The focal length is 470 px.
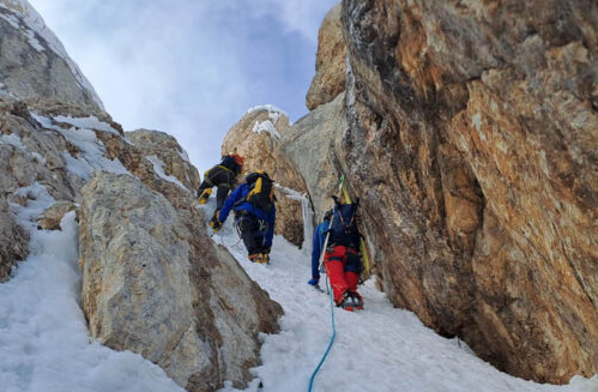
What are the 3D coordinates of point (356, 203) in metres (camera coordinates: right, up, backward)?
(1.25, -0.21, -10.62)

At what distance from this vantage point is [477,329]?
790cm

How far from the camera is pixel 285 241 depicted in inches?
668

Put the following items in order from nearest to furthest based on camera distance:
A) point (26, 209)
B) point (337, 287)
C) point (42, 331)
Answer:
1. point (42, 331)
2. point (26, 209)
3. point (337, 287)

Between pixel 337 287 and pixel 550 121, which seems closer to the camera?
pixel 550 121

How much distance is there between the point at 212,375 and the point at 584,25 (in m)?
4.06

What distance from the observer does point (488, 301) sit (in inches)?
292

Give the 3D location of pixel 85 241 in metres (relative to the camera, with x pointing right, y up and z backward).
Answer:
(-2.32, -0.50, -4.92)

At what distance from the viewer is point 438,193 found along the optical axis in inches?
295

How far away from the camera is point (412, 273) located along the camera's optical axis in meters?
8.86

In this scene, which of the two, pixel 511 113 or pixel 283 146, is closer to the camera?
pixel 511 113

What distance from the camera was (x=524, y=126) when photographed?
15.5 feet

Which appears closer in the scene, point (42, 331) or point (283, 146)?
point (42, 331)

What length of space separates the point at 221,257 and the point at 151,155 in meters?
8.53

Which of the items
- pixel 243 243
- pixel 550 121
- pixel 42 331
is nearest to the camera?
pixel 42 331

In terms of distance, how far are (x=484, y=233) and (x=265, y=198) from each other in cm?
651

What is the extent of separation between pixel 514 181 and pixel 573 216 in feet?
2.68

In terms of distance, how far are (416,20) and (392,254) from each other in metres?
5.16

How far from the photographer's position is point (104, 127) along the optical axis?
36.5 feet

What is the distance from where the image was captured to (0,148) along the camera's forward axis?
5745 millimetres

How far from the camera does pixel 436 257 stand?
806cm

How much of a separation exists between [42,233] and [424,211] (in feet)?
18.6

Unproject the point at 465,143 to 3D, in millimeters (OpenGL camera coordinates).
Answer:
(2004, 608, -5948)
